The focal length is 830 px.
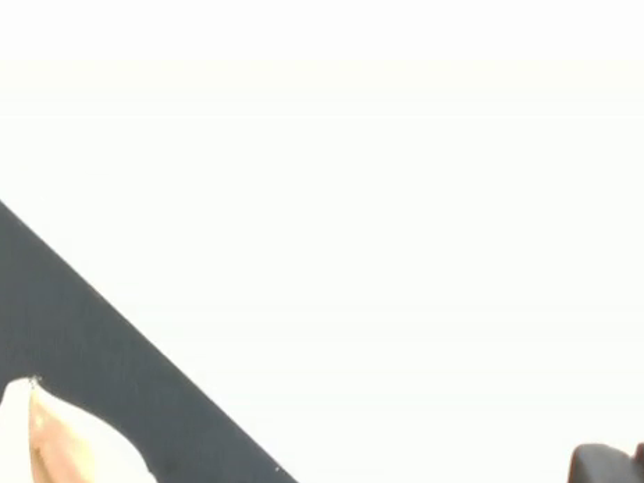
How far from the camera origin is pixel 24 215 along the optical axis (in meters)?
0.827

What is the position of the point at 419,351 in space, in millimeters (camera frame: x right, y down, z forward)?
(74, 84, 641)

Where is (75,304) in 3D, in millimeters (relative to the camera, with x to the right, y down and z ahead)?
(-226, 57, 757)

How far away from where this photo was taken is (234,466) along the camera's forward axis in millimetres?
736

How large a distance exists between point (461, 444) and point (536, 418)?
7.2cm

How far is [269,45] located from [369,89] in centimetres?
8.6

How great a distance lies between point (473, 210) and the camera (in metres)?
0.574

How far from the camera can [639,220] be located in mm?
517

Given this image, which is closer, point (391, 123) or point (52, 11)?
point (391, 123)

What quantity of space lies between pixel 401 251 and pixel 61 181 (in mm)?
361

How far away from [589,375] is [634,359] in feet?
0.111

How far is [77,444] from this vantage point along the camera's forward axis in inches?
23.99

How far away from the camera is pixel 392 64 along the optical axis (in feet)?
1.860

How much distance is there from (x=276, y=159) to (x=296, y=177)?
0.073ft

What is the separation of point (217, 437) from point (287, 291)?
0.525 ft

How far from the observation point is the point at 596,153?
0.516 m

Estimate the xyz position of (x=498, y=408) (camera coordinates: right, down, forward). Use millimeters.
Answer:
(130, 123, 620)

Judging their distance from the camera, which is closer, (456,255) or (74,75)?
(456,255)

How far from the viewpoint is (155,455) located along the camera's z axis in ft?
2.312

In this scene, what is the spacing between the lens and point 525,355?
0.592m
